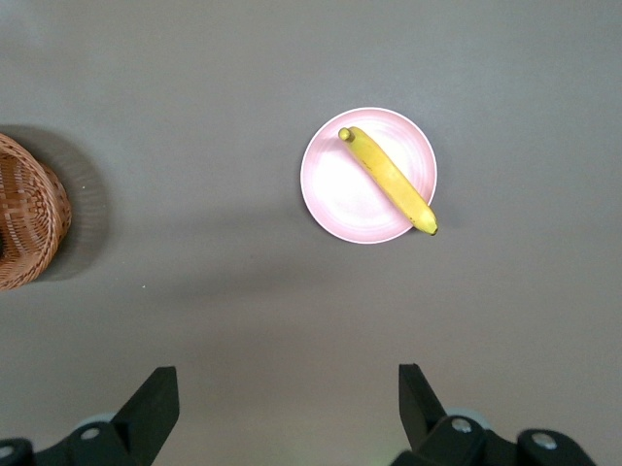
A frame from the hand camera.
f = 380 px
Input: Give me the in-plane correction for aiming the gripper at the pink plate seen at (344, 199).
Output: 6.2 cm to the right; 6.5 cm up.
Input: Give me the in-plane correction for aiming the gripper at the banana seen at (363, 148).
Output: 8.2 cm to the right; 13.5 cm up.
Input: How much more forward travel do the fingers need to be level with the banana?
Output: 35.6 cm.
